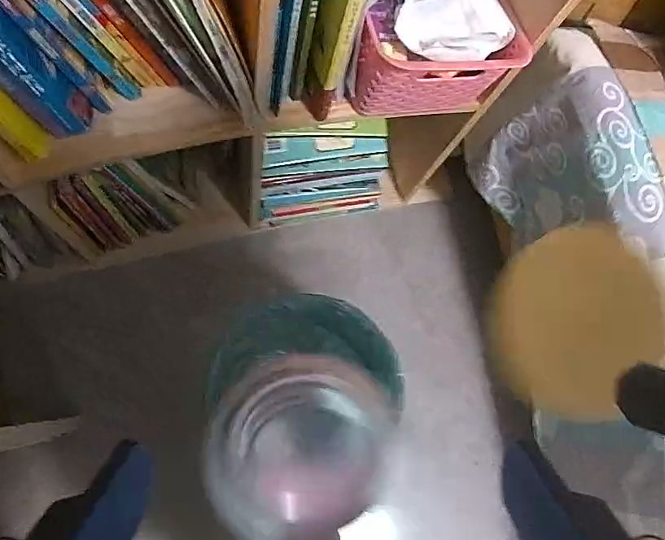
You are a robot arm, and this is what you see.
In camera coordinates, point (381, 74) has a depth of 471 mm.
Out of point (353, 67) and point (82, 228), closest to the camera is point (353, 67).
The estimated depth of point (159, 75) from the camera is 509 mm.
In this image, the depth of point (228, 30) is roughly 368 mm.
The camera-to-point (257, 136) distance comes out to 564 mm.
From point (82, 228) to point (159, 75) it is 305 mm.
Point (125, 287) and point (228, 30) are 594 mm apart.
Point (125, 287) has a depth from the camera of 840 mm.
